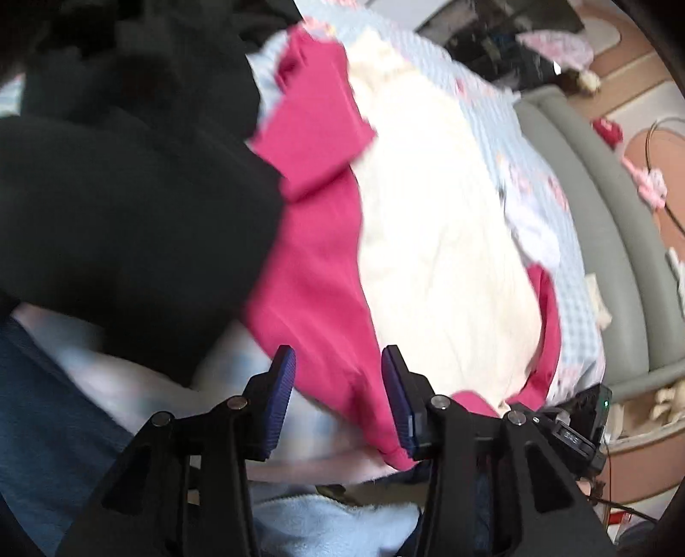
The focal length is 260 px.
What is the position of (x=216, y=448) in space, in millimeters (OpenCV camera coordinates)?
(-31, 42, 53)

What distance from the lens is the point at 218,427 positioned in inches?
2.41

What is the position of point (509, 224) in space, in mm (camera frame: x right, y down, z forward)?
(277, -95, 356)

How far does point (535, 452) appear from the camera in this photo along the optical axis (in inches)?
1.88

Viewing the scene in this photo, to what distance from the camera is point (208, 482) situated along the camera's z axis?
0.135 feet

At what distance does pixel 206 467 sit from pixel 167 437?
0.02 meters

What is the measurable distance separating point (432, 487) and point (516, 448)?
0.03 m

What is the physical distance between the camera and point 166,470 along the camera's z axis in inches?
1.61

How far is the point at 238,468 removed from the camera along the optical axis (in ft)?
0.16

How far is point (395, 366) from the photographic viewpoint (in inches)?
3.91

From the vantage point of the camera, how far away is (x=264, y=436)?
6.1cm

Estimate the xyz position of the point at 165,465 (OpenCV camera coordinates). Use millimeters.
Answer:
(-42, 45, 42)

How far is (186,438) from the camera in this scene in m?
0.06

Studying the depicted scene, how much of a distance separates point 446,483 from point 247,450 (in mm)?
51

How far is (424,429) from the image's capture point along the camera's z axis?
0.07m
